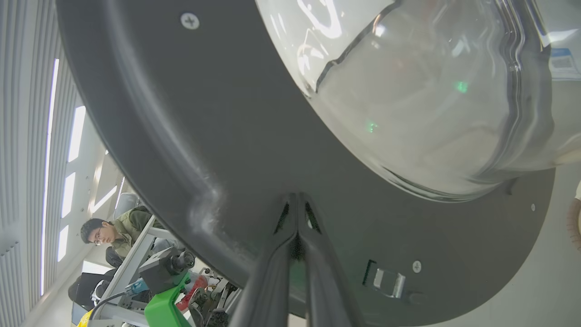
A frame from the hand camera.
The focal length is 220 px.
[INFO] camera proximity point 495,306 vs point 161,281: Point 161,281
[INFO] camera proximity point 527,287 vs point 167,266: Point 167,266
[INFO] camera range to point 519,300: 0.363 meters
[INFO] range point 519,300 to point 167,266: 0.563 meters
[INFO] straight-line distance point 495,306 to point 527,287: 0.064 meters
